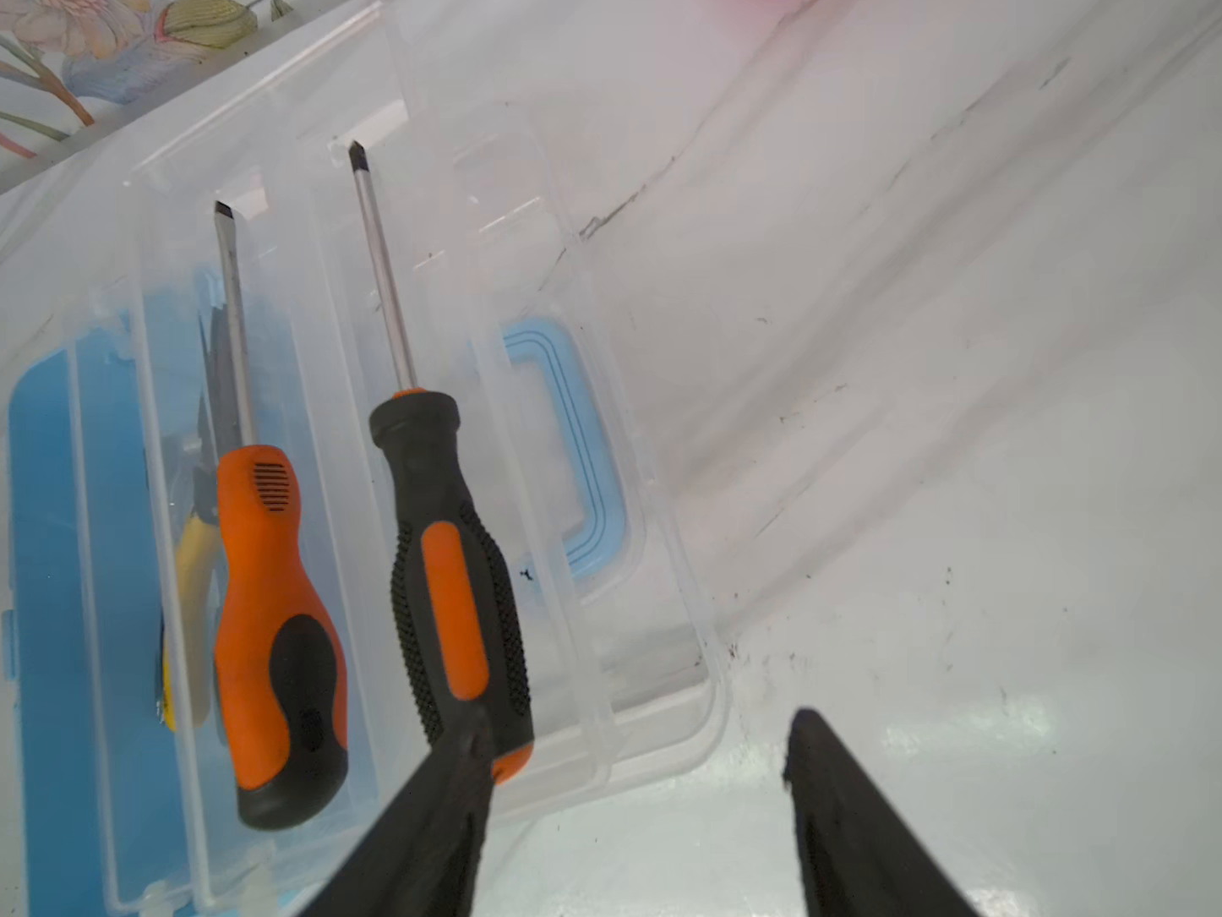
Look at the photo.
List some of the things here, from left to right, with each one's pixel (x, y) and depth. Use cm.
- orange and black screwdriver: [280, 670]; 15.5 cm
- black plastic part: [304, 667]; 15.9 cm
- black plastic part: [416, 432]; 15.7 cm
- orange and black screwdriver: [455, 609]; 13.7 cm

